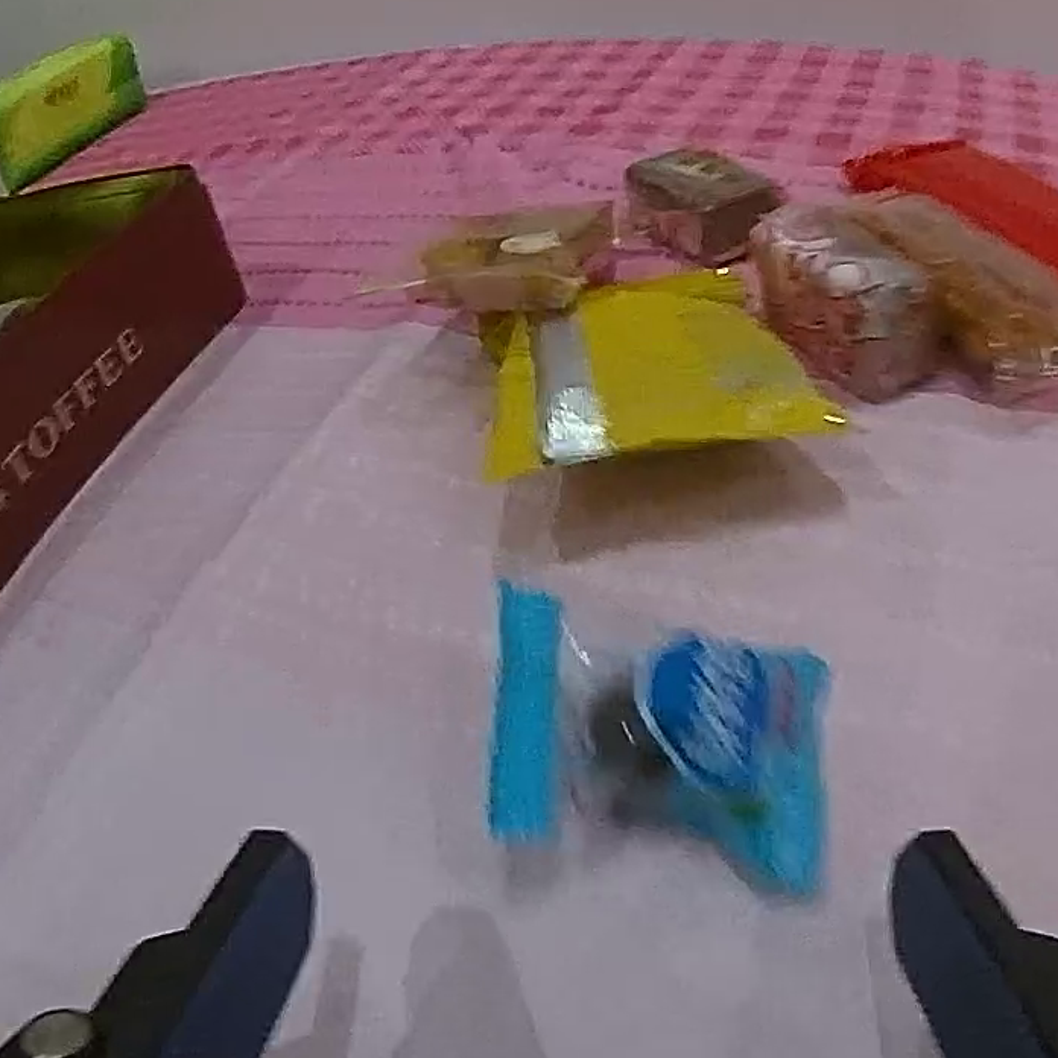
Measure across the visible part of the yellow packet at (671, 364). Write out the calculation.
True span ≈ 6.4 cm
Edges: (497, 391), (786, 347)
Span in pixels = sqrt((786 - 497)^2 + (391 - 347)^2) = 292 px
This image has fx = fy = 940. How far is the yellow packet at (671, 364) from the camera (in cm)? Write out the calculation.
Distance = focal length * true span / span in pixels = 940 * 6.4 / 292 = 20.6 cm
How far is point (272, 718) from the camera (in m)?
0.173
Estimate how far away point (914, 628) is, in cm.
16.8
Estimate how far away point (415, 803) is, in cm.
15.7
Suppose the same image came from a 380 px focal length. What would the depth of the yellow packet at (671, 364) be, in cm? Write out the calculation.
Distance = focal length * true span / span in pixels = 380 * 6.4 / 292 = 8.3 cm
